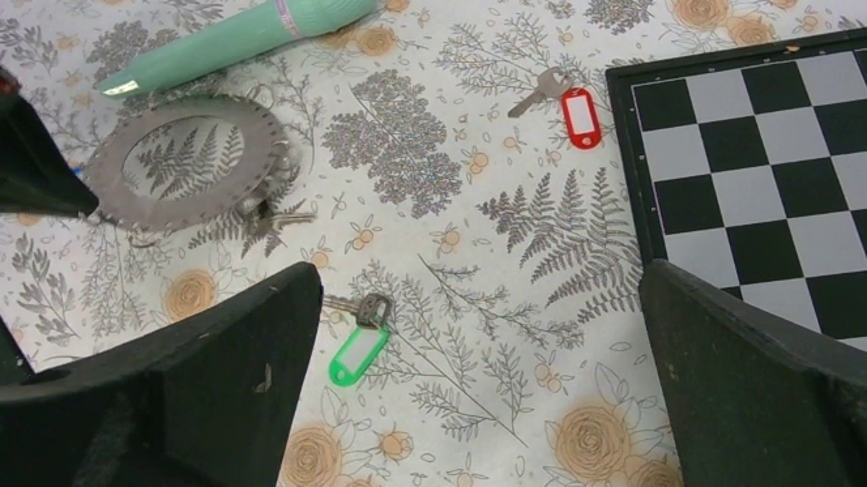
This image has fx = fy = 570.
**Question:** Claim one: the green tag @ 357,354 sits left of the red tag @ 580,112. Claim two: the green tag @ 357,354 sits right of the red tag @ 580,112. Which claim is false, the second claim or the first claim?
**Answer:** the second claim

**Question:** Which direction, left or right, must x grow across the image so that the green tag @ 357,354 gets a larger x than the red tag @ 580,112?
**Answer:** left

